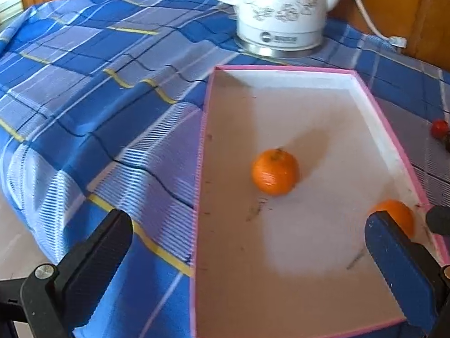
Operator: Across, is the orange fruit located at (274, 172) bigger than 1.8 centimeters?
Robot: Yep.
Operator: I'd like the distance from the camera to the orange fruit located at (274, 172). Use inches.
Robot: 8.4 inches from the camera.
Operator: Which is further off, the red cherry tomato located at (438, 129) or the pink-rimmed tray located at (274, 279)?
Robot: I think the red cherry tomato.
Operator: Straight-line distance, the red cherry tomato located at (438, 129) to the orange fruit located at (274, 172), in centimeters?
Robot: About 24.1 centimeters apart.
